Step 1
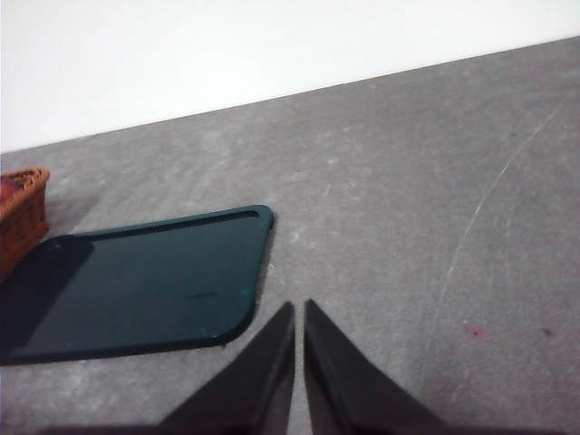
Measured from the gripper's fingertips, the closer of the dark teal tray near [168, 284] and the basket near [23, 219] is the dark teal tray.
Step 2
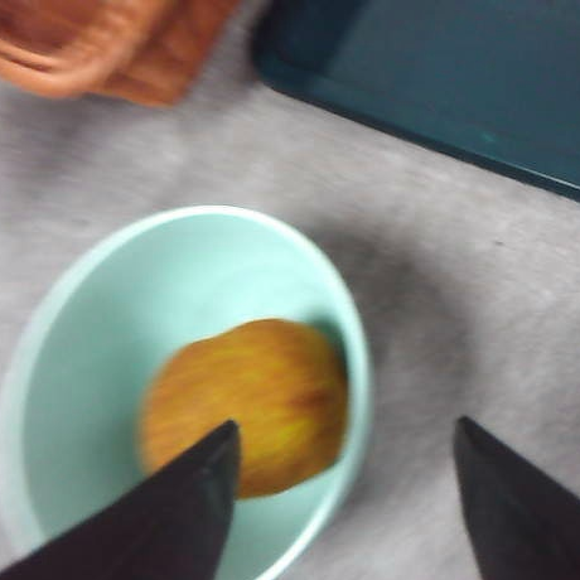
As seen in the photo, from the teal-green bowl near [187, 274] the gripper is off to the right.
